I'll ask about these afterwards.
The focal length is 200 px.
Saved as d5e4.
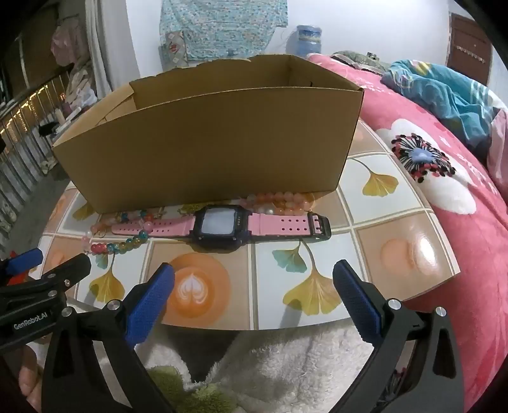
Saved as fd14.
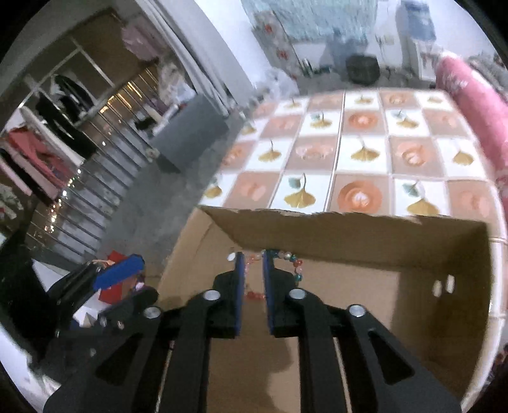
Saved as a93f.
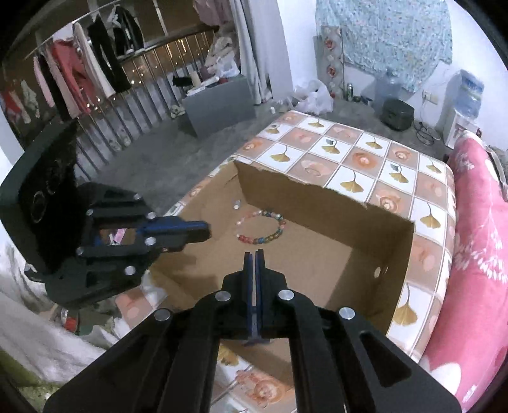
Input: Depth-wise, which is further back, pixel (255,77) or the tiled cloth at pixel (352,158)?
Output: pixel (255,77)
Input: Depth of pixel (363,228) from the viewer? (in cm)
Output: approximately 25.0 cm
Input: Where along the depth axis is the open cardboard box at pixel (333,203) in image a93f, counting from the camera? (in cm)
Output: approximately 25.5 cm
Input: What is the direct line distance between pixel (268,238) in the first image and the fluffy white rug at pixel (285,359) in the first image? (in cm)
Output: approximately 11.8 cm
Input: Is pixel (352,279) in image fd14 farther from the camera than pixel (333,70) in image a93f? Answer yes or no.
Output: no
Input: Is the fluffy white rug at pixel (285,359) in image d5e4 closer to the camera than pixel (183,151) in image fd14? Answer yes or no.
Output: yes
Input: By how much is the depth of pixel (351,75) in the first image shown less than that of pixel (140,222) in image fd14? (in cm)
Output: 107.1 cm
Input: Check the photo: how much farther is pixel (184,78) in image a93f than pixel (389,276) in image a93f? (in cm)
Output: approximately 135.5 cm
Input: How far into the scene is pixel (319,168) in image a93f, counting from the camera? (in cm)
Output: approximately 43.3 cm
